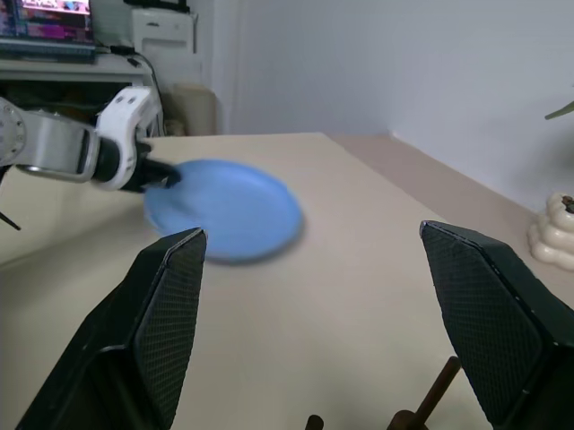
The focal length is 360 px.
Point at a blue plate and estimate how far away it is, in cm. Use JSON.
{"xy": [228, 207], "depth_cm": 46.7}
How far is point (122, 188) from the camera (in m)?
0.40
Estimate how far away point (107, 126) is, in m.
0.37
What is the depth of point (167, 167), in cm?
44.1
